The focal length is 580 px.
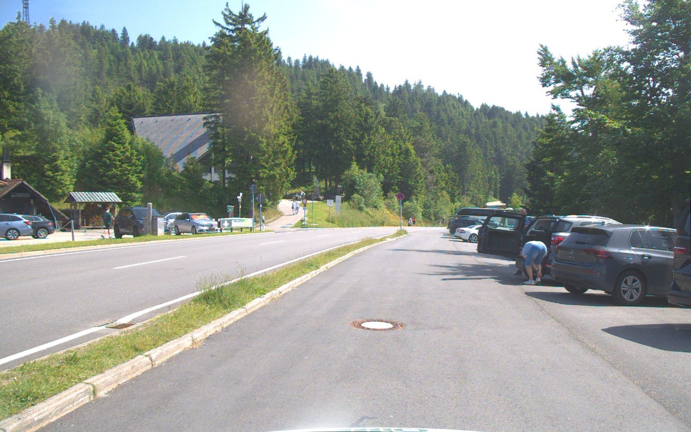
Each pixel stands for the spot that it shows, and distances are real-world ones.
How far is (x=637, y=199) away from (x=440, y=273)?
23.1 feet

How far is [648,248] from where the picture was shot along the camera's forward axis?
10797 mm

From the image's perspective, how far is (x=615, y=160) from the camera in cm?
2024

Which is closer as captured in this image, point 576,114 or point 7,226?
point 576,114

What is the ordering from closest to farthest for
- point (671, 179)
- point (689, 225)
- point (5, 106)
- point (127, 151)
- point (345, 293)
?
point (689, 225) < point (345, 293) < point (671, 179) < point (127, 151) < point (5, 106)

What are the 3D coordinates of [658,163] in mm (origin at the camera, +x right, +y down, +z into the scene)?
(8828, -1330, 16691)

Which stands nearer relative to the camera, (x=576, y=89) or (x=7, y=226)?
(x=576, y=89)

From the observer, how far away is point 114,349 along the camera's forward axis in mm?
5832

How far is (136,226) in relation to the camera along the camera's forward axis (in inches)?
1191

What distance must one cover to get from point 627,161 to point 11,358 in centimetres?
1802

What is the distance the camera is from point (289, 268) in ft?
45.5

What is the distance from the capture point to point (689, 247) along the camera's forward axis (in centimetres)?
853

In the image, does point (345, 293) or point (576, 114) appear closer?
point (345, 293)

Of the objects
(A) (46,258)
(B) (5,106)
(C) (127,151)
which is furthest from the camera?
(B) (5,106)

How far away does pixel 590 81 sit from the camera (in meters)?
26.7

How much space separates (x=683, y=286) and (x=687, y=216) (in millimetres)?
1004

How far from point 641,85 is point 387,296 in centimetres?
1259

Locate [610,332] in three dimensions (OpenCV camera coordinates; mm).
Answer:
(3544, 1560, 7941)

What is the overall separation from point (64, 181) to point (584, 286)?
154ft

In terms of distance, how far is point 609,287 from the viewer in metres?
10.6

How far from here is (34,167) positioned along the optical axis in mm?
49880

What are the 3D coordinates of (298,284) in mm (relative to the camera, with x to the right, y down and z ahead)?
(-1103, 1439, 12135)

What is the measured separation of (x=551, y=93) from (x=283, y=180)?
3411cm
